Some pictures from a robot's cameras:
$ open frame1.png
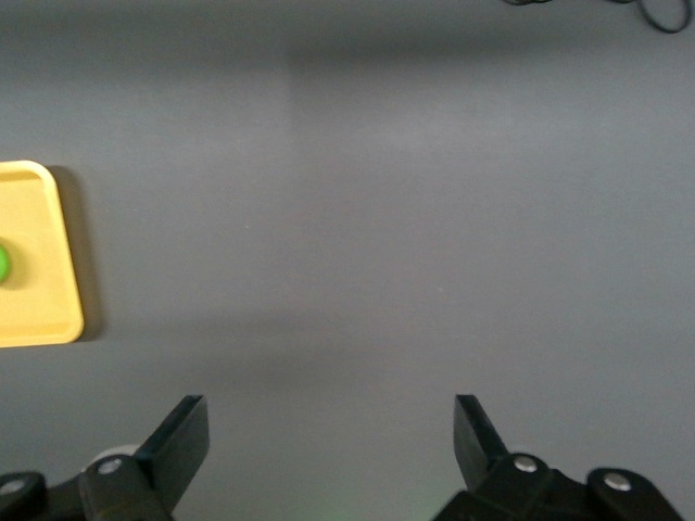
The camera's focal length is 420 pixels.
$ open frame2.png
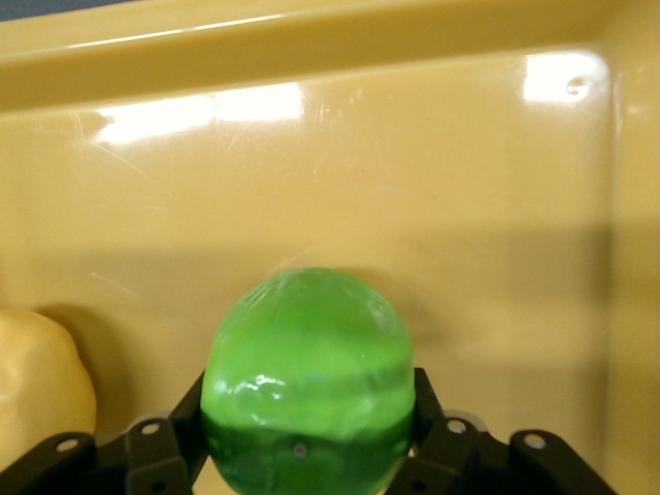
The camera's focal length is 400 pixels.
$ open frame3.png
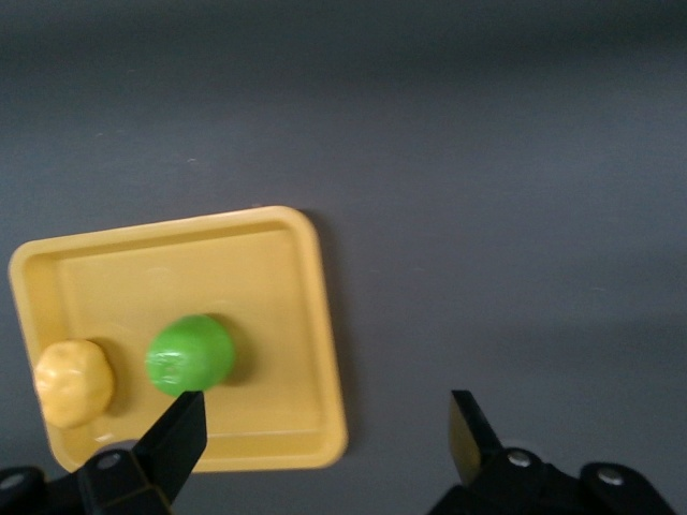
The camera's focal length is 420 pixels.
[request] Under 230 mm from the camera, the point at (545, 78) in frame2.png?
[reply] Yep
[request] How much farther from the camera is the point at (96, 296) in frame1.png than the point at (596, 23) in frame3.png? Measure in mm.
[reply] 275 mm
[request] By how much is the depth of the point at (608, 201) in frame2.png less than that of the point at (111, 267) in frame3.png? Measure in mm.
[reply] 280 mm
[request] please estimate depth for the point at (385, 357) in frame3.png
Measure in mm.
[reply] 410 mm
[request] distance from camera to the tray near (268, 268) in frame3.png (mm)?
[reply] 408 mm
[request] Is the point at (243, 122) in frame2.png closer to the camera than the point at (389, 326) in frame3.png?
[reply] Yep
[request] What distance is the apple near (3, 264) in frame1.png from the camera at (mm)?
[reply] 597 mm
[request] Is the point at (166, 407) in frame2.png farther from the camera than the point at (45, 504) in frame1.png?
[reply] Yep
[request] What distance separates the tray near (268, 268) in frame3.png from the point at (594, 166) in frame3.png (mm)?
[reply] 311 mm
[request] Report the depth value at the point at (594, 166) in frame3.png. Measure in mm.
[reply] 362 mm
